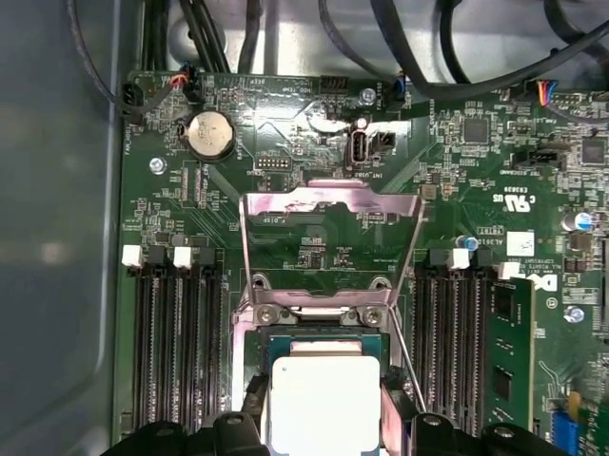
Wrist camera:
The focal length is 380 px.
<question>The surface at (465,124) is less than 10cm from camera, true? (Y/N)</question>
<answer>N</answer>
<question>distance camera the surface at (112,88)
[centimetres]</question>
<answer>16.2cm</answer>
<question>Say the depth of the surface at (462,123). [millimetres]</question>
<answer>177mm</answer>
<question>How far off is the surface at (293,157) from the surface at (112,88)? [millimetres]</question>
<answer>83mm</answer>
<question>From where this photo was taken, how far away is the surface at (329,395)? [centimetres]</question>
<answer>14.8cm</answer>
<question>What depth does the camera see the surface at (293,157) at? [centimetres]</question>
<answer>17.3cm</answer>
